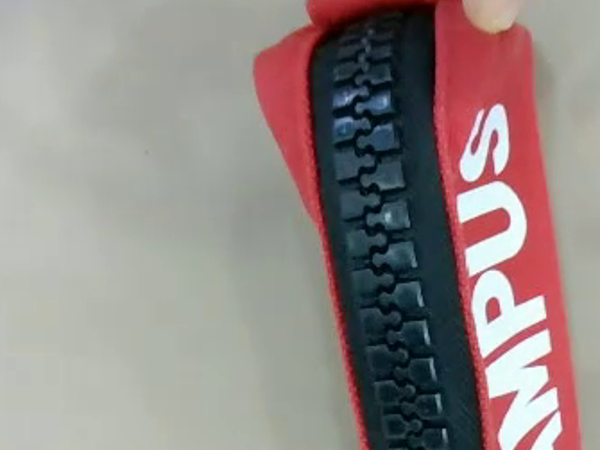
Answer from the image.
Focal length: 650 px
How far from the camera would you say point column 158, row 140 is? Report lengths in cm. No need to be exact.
25 cm.
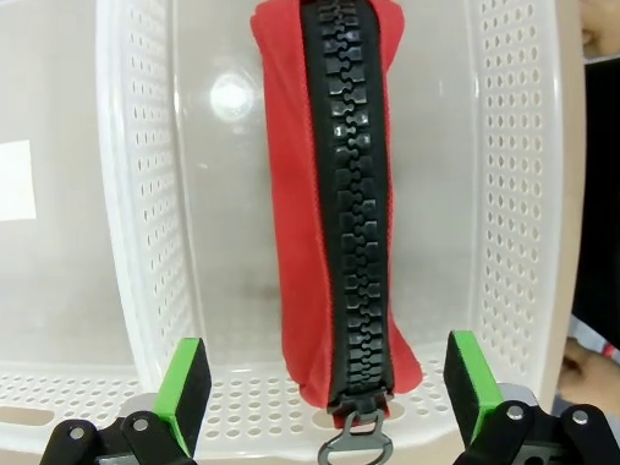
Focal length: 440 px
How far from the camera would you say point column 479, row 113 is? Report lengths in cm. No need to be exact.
25 cm.
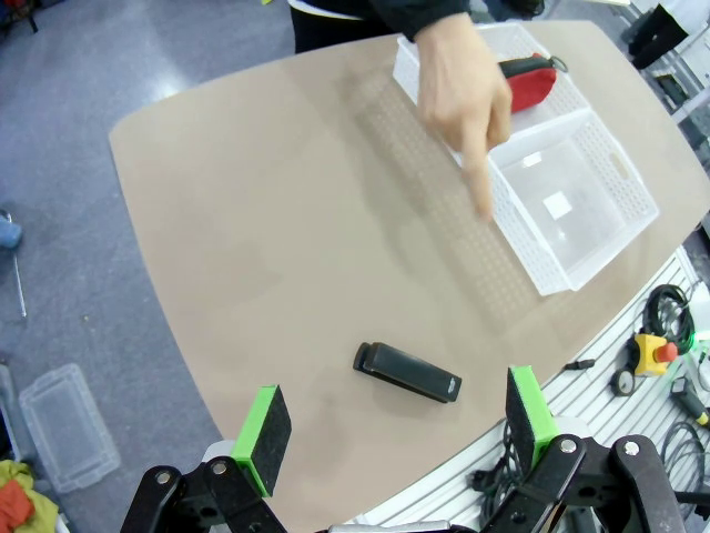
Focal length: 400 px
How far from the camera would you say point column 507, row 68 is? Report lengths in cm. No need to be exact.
51 cm.
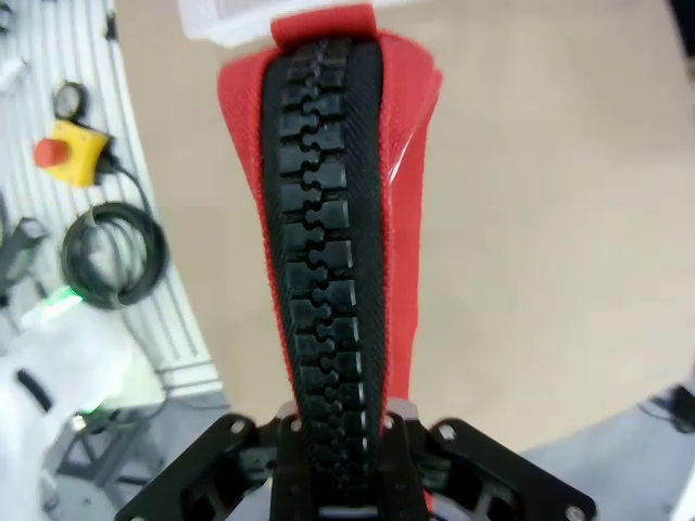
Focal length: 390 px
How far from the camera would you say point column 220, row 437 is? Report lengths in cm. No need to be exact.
10 cm.
